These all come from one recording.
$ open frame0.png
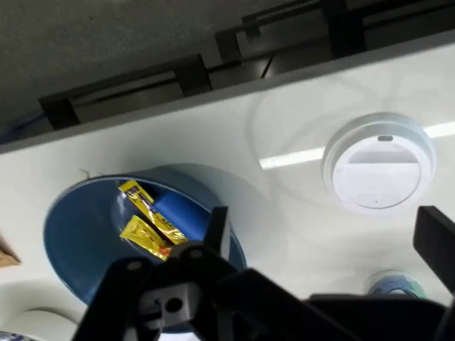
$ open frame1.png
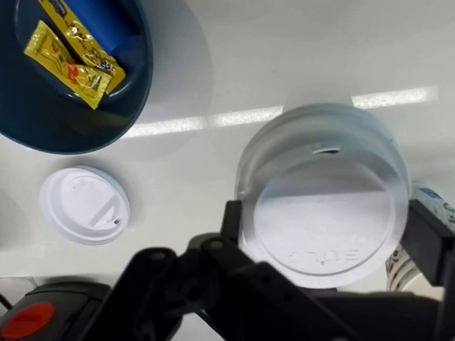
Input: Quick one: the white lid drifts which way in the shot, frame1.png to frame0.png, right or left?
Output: right
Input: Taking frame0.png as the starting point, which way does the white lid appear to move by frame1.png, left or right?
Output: left
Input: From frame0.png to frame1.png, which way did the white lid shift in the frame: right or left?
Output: left
